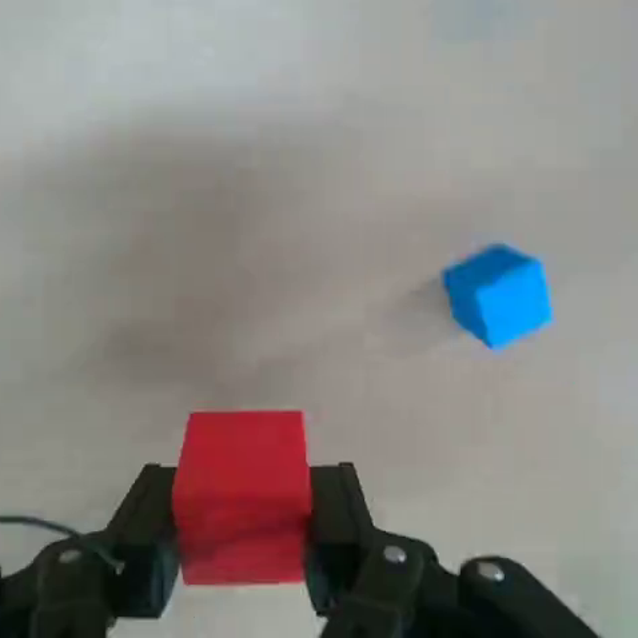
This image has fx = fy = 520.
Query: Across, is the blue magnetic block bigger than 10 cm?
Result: No
